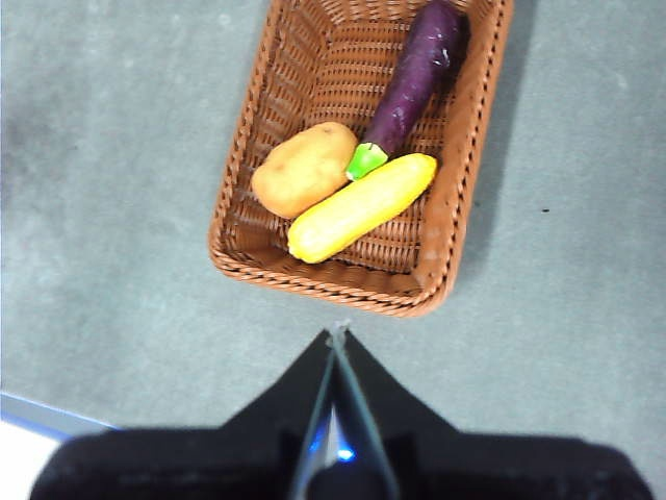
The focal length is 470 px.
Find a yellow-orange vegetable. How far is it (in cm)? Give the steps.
Location: (361, 206)
Edges: (289, 252), (436, 161)
Size in the image = √((436 − 289)² + (252 − 161)²) = 173 px
True size ≈ 13.5 cm
Depth = focal length × true size ÷ size in the image = 470 × 13.5 ÷ 173 = 36.7 cm
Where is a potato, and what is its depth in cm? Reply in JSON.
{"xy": [304, 168], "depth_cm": 35.2}
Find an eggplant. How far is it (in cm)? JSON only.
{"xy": [415, 74], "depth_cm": 36.2}
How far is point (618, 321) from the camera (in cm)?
35.4
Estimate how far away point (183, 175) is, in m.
0.451
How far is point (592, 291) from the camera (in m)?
0.361
